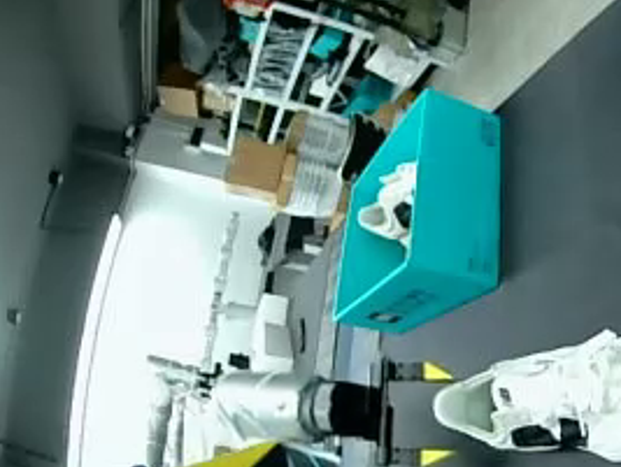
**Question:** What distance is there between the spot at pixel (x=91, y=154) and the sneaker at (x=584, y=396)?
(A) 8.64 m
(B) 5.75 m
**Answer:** (B)

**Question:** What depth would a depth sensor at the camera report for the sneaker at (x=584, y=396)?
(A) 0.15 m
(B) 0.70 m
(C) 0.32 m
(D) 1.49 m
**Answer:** (C)

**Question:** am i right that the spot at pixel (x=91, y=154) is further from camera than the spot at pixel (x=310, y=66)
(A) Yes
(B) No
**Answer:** (A)

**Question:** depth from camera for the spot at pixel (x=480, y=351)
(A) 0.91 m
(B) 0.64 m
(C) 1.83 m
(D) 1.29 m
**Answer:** (B)

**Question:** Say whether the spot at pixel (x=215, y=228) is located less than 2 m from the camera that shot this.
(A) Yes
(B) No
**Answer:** (B)

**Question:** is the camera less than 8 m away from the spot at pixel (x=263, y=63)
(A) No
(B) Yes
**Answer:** (B)

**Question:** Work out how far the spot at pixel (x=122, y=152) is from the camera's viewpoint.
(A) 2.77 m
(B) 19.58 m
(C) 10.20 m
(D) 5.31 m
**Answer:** (D)

